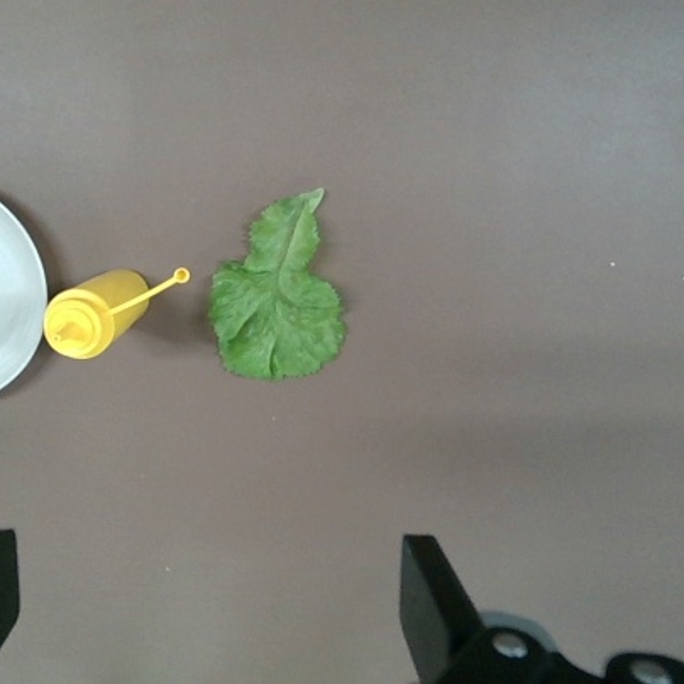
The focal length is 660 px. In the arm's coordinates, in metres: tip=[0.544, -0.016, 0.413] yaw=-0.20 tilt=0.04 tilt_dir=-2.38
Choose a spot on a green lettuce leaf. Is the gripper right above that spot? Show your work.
Green lettuce leaf: pixel (275, 315)
Going straight down, the gripper lands at: (252, 311)
Offset right in the picture ≈ 0.019 m
Offset up in the picture ≈ -0.004 m
Picture right, in the arm's axes = (cos(yaw), sin(yaw)) = (cos(-0.20), sin(-0.20)) = (0.980, -0.199)
Picture up, in the arm's axes = (-sin(yaw), cos(yaw)) = (0.199, 0.980)
Move = offset right × picture right + offset up × picture up = 0.019 × (0.980, -0.199) + (-0.004) × (0.199, 0.980) = (0.018, -0.008) m
Goal = tip + move = (0.544, -0.016) + (0.018, -0.008) = (0.562, -0.024) m
Distance to move = √(0.018² + (-0.008)²) = 0.01970 m
Lined up (within 0.02 m)? 0.01970 < 0.02, so yes
